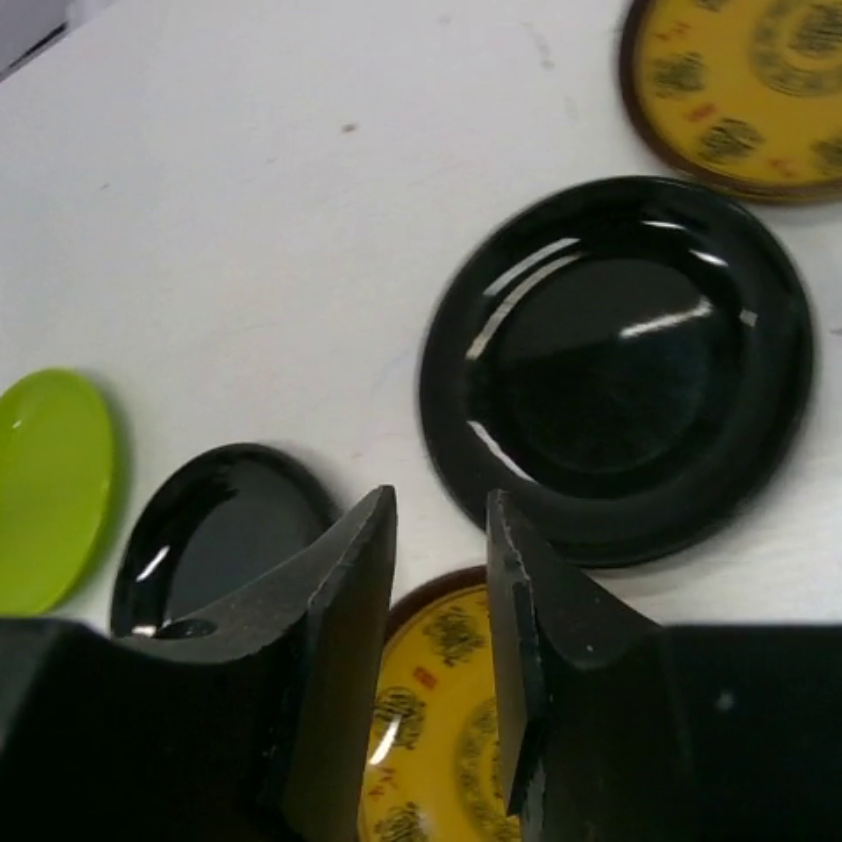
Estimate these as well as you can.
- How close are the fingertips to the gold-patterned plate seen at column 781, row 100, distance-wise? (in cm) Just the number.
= 21.8
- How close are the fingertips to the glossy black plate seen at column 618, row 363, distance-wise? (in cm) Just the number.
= 13.4
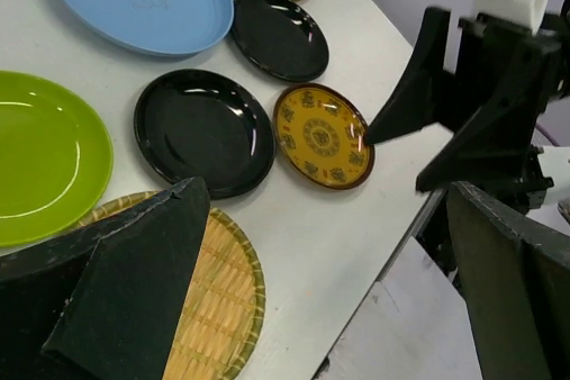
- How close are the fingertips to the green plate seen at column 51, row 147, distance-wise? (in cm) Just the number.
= 32.7
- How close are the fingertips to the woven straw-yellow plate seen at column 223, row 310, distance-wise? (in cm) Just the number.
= 28.6
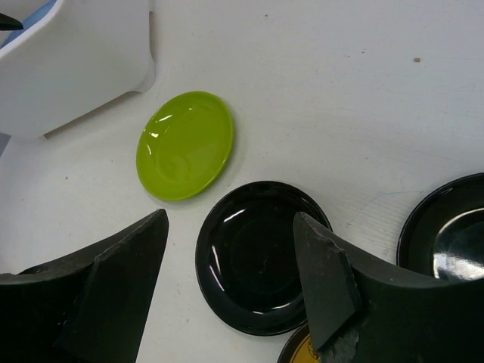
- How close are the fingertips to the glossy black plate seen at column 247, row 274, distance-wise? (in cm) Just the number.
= 17.2
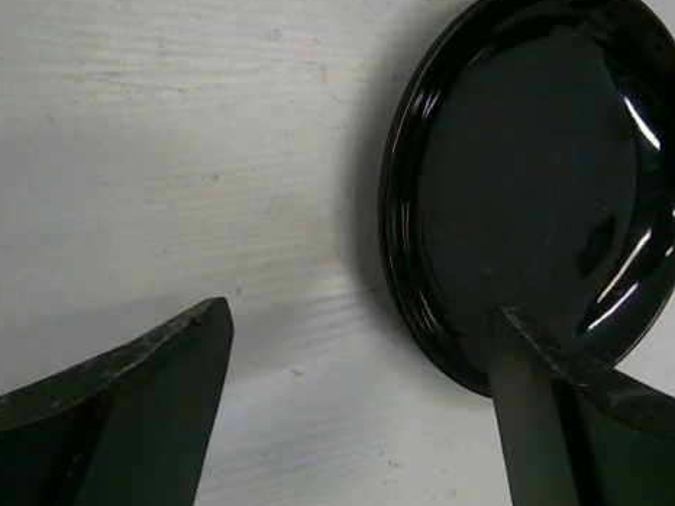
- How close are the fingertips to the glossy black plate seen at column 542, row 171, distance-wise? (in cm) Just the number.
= 9.9
